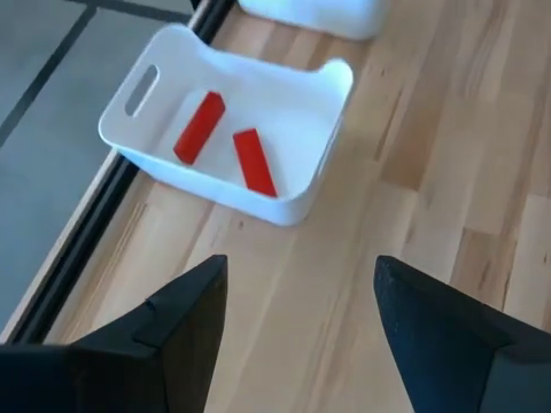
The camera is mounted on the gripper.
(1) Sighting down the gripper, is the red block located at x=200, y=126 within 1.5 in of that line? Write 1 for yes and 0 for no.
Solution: 0
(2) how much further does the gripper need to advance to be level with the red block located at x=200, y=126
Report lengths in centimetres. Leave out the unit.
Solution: 28.6
